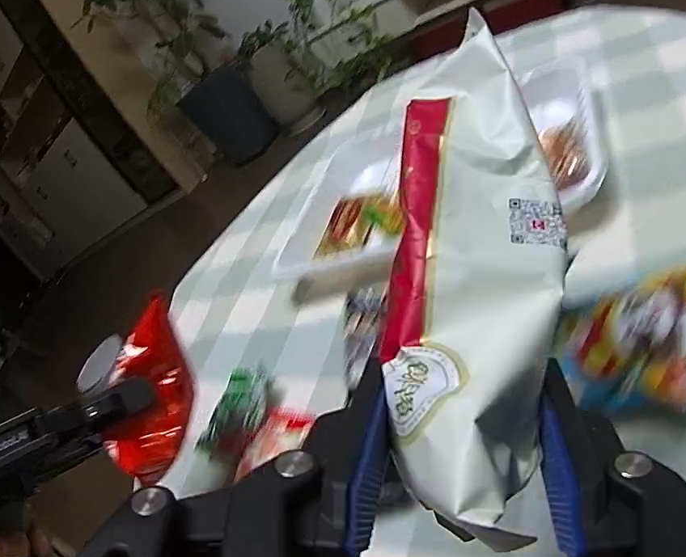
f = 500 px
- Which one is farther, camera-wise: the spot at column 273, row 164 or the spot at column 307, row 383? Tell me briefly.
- The spot at column 273, row 164.
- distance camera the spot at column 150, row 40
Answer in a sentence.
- The depth is 2.59 metres.
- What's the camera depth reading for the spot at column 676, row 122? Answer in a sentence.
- The depth is 0.27 metres.
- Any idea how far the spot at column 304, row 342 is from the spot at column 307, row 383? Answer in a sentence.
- It comes to 0.04 metres.
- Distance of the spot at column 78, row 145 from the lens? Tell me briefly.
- Maybe 3.11 metres.
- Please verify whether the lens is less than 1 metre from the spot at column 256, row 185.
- no
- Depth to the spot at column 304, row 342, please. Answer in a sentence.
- It's 0.37 metres away.
